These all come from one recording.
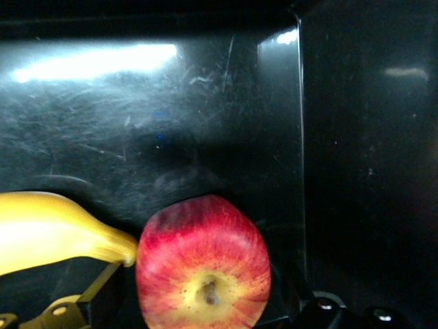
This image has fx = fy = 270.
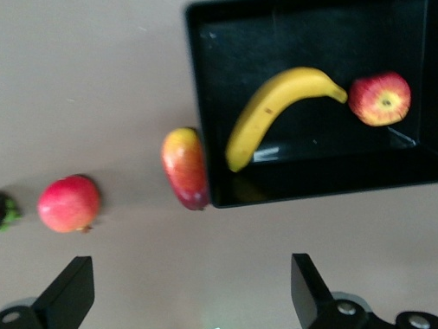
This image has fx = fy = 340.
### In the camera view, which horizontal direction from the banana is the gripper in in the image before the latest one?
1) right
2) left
1

